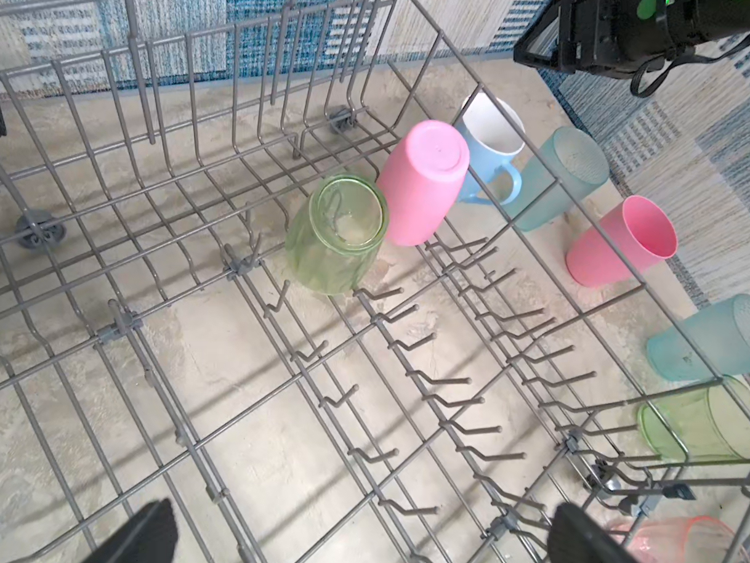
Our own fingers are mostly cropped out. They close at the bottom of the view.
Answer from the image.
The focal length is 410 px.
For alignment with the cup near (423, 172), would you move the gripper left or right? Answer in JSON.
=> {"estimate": "right"}
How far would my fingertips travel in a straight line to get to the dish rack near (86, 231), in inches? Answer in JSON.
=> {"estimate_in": 15.2}
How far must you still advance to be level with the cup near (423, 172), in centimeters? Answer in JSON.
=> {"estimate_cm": 28.4}
